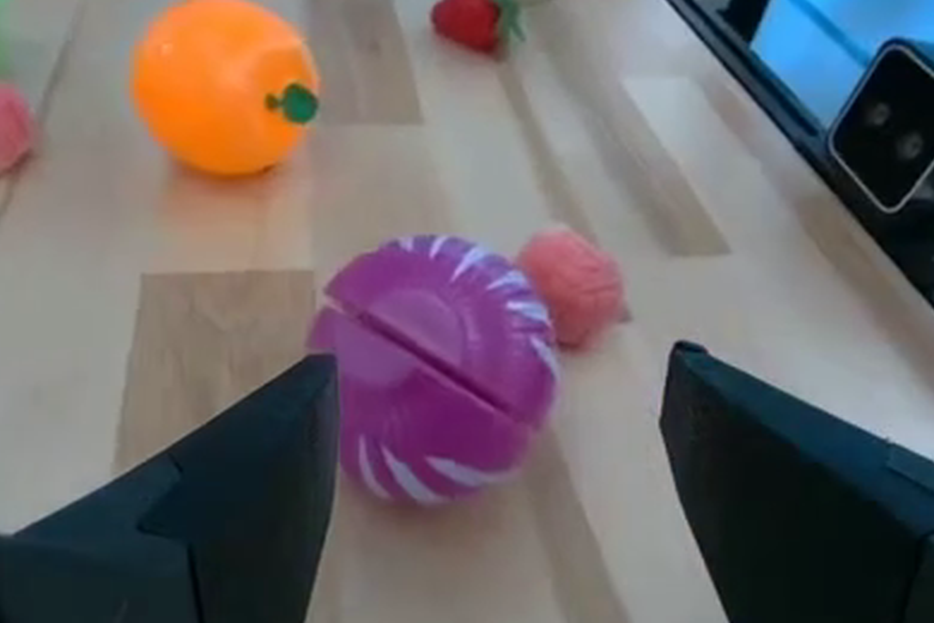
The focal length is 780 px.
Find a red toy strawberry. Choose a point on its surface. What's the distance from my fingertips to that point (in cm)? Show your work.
Where the fingertips would meet: pixel (496, 386), depth ≈ 11.0 cm
Red toy strawberry: pixel (477, 5), depth ≈ 31.5 cm
Forward = object depth − fingertip depth = 31.5 − 11.0 = 20.5 cm
Right of the fingertips ≈ 1.1 cm
Down from the fingertips ≈ -11.9 cm
Total distance = √(forward² + right² + down²) = √(20.5² + 1.1² + (-11.9)²) = 23.7 cm
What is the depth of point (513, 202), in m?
0.254
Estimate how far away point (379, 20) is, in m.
0.342
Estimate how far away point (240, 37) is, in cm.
22.1
